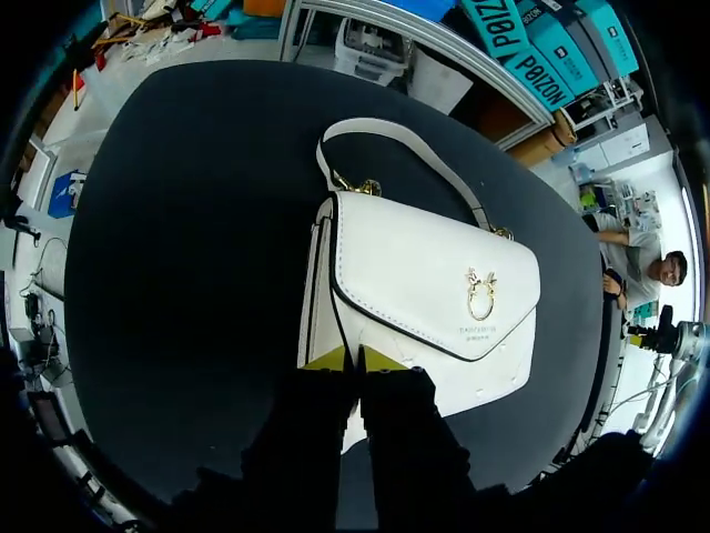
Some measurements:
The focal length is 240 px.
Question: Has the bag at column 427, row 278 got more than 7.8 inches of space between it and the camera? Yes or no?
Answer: No

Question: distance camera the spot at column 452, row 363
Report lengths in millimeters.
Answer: The camera is 128 millimeters from the spot at column 452, row 363.

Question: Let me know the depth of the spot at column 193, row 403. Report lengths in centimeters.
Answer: It's about 12 centimeters away.

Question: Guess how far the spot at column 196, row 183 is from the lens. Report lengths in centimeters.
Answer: I'd say 14 centimeters.

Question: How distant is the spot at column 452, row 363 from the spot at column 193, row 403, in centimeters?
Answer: Estimated: 18 centimeters.

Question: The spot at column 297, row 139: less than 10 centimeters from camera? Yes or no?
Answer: No

